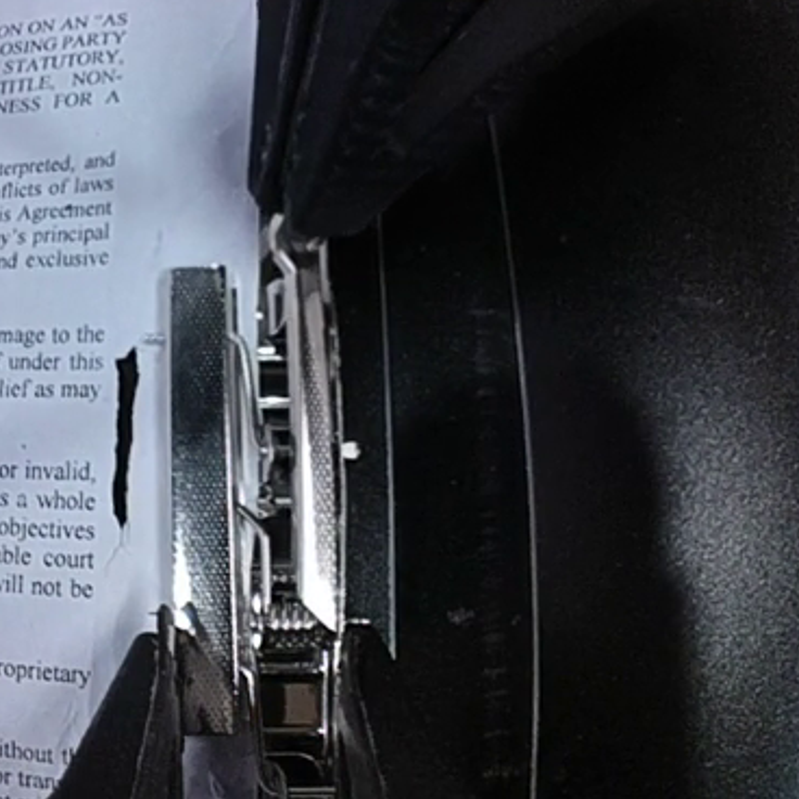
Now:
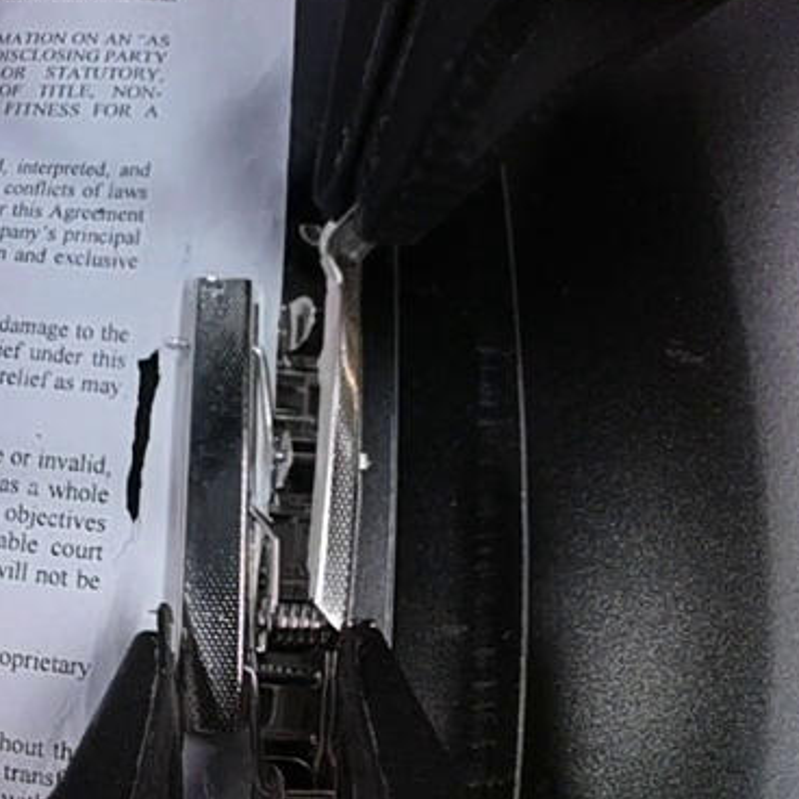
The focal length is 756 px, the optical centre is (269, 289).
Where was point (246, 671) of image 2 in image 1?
on the gripper
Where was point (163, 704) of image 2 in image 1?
on the gripper
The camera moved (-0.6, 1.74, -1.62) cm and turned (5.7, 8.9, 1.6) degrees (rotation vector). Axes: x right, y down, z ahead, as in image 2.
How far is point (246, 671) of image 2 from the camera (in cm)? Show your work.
In image 1: it moves with the camera, so can't triangulate
Depth ≈ 7.9 cm
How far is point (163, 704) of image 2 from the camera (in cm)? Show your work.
In image 1: it moves with the camera, so can't triangulate
Depth ≈ 7.5 cm
